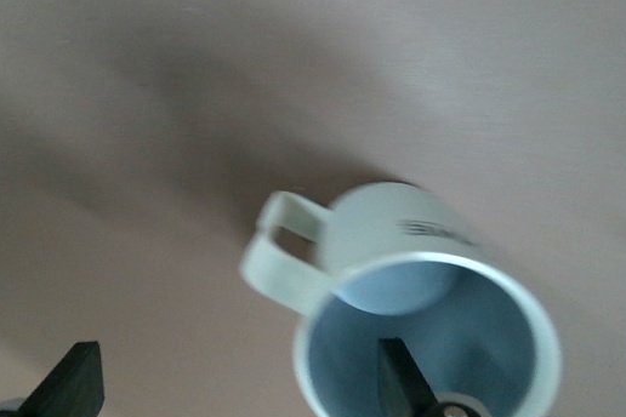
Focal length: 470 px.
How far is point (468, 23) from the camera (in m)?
0.211
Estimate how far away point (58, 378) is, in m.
0.124
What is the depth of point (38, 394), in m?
0.116
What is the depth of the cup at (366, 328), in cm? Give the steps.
Physical size ≈ 7.4 cm
Endpoints: (294, 365), (493, 264)
Size in the image = √((493 − 294)² + (365 − 264)²) = 223 px
Depth = focal length × physical size ÷ size in the image = 470 × 7.4 ÷ 223 = 15.6 cm
